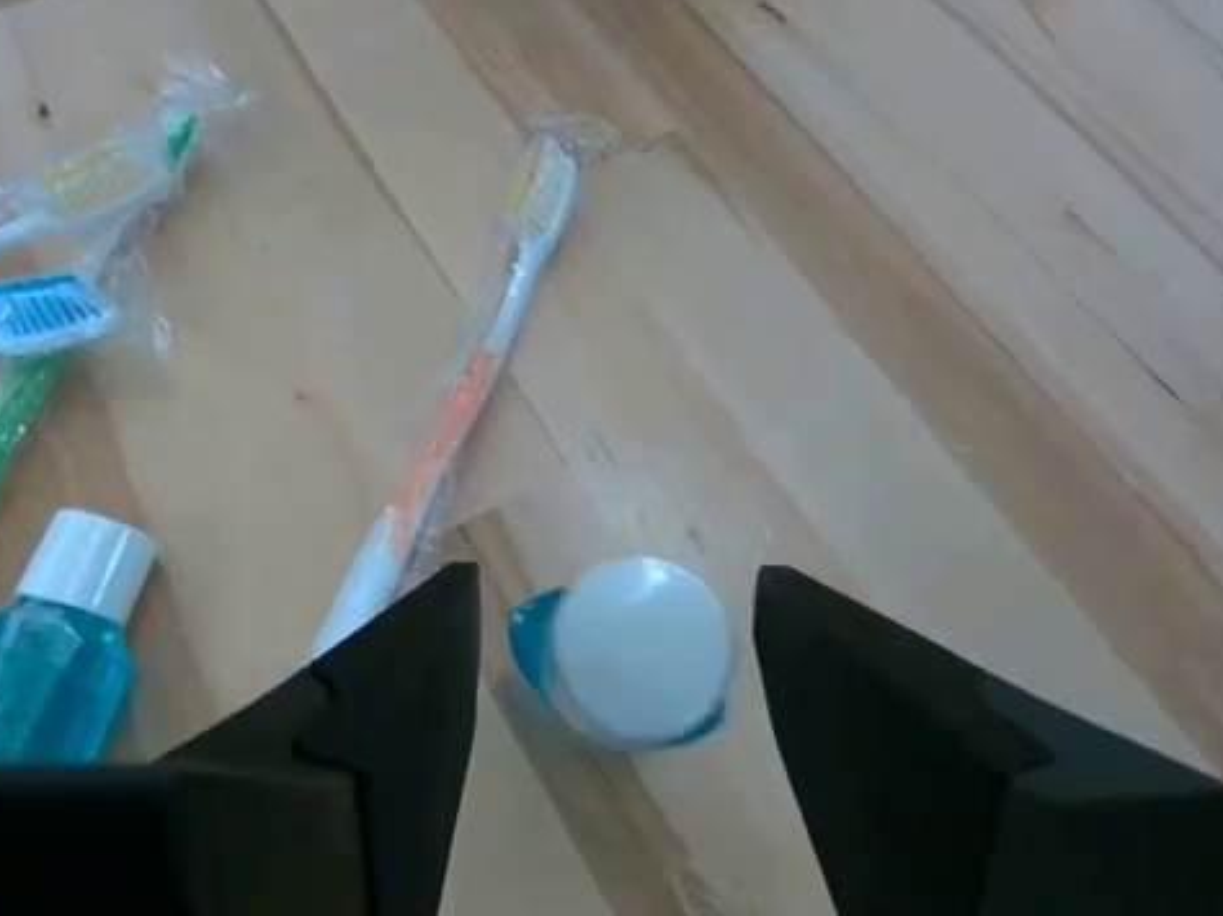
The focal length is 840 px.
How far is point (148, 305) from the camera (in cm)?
22.1
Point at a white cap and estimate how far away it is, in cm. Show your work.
Pixel: (94, 556)
Edges: (36, 547), (143, 583)
Span in pixels = sqrt((143 - 36)^2 + (583 - 547)^2) = 113 px
True span: about 2.3 cm
Distance from the camera = focal length * true span / span in pixels = 840 * 2.3 / 113 = 17.1 cm
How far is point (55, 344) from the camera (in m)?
0.198
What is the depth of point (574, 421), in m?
0.213
